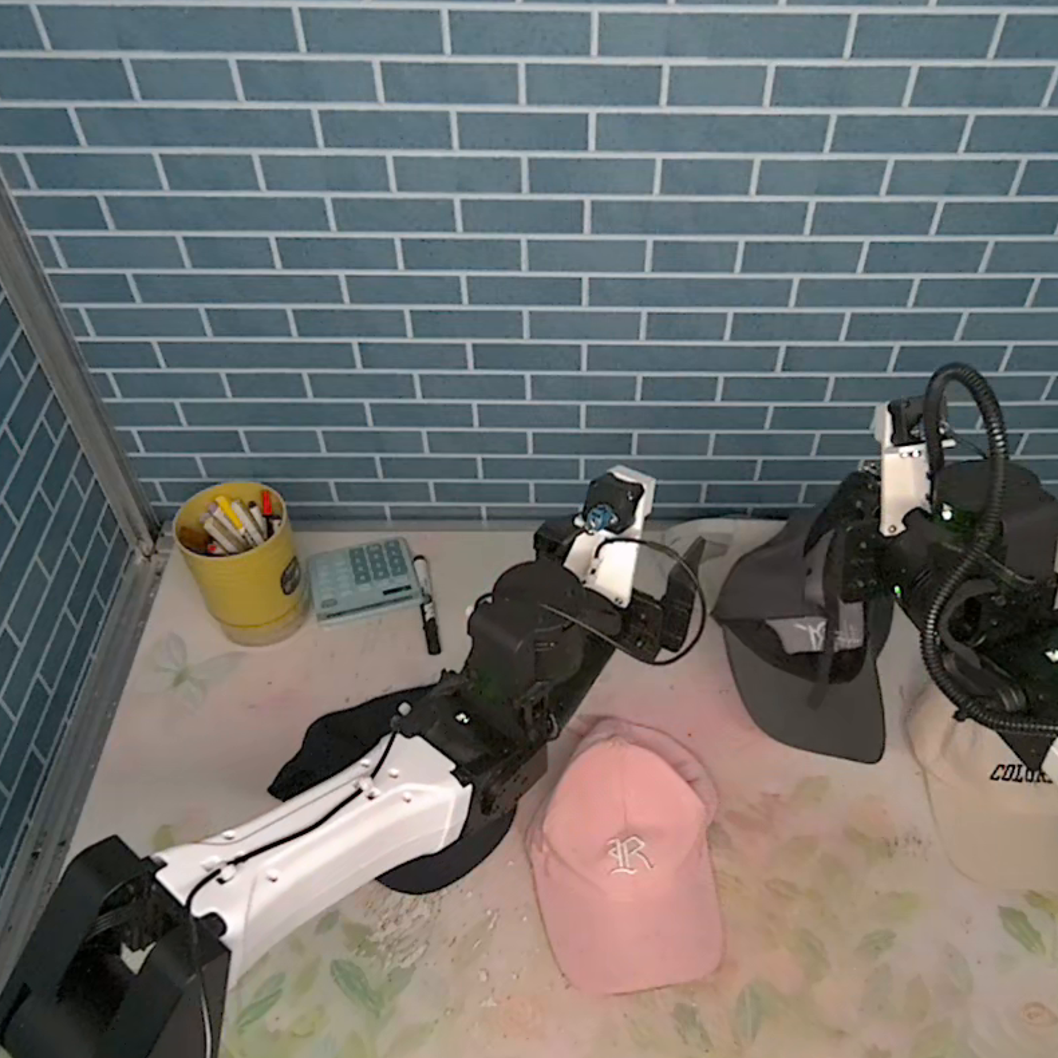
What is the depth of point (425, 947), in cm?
89.6
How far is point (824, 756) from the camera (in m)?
0.933
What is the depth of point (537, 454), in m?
1.190
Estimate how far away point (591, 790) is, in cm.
92.5
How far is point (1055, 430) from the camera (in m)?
1.158
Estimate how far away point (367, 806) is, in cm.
54.0
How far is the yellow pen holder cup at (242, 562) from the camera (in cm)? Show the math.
Physical size ≈ 17.8 cm
Edges: (242, 481), (242, 643)
Size in the image = 643 − 481 = 162 px
Focal length ≈ 990 px
Depth = focal length × physical size ÷ size in the image = 990 × 17.8 ÷ 162 = 108.8 cm
